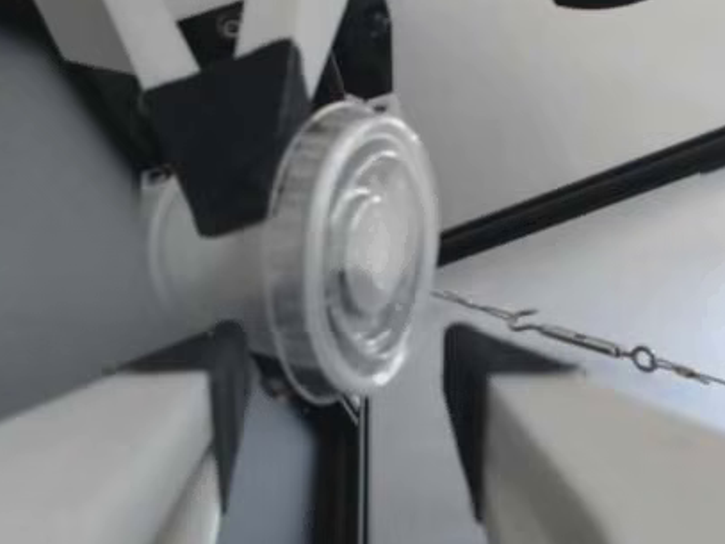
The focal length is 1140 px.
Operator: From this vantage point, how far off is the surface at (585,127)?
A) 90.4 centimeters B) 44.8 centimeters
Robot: A) 90.4 centimeters
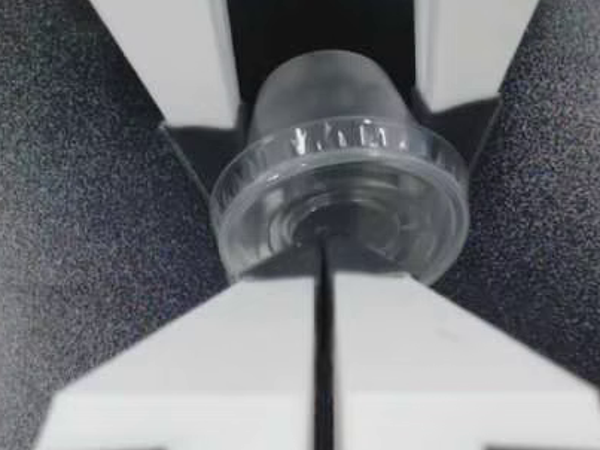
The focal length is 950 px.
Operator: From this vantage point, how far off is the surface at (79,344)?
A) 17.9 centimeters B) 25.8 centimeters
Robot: A) 17.9 centimeters
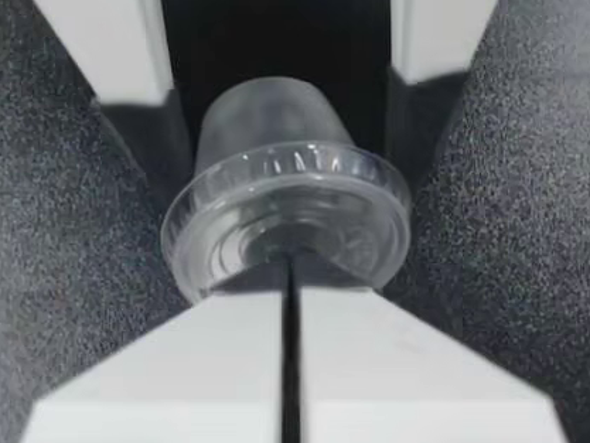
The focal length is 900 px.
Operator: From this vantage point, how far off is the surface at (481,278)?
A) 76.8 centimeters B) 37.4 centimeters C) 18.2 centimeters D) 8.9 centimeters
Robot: C) 18.2 centimeters
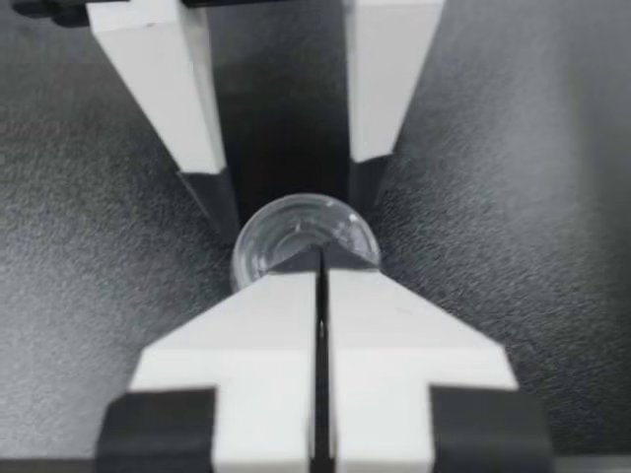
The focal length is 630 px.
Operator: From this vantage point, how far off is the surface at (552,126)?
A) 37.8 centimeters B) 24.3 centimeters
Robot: B) 24.3 centimeters
